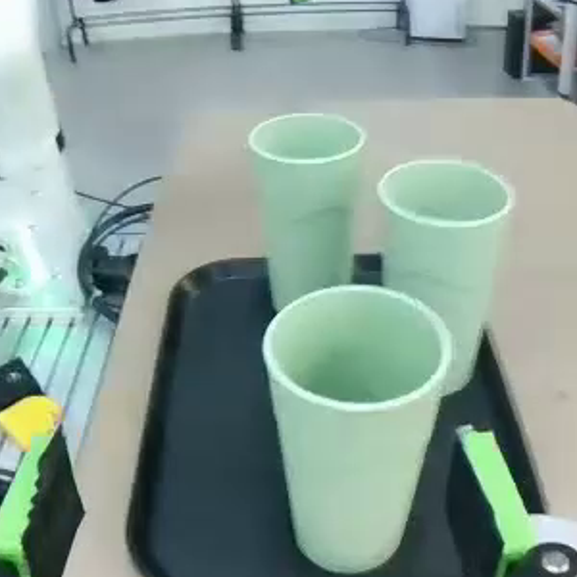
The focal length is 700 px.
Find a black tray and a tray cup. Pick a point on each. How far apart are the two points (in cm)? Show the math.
Black tray: pixel (210, 533), depth ≈ 41.4 cm
Tray cup: pixel (458, 274), depth ≈ 42.5 cm
Gap across the image ≈ 22.5 cm
Depth gap = 42.5 - 41.4 = 1.1 cm
Straight-line distance = √(gap across the image² + depth gap²) = √(22.5² + 1.1²) = 22.5 cm
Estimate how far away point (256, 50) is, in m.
3.850
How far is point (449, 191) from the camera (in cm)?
47.7
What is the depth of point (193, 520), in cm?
42.3
